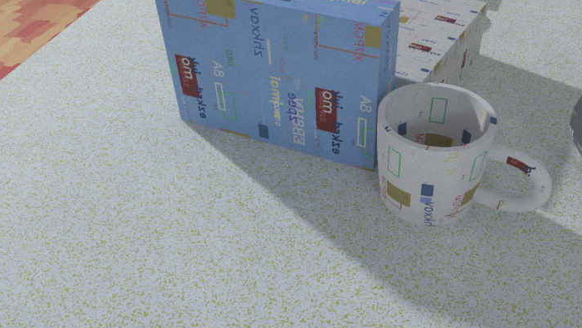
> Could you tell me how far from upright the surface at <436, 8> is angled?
90 deg
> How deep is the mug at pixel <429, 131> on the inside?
5.6 cm
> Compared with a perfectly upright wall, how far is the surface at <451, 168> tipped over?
2 deg
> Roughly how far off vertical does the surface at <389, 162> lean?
3 deg
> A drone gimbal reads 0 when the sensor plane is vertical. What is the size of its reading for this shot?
41 deg
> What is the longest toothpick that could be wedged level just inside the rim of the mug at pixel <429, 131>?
6.3 cm
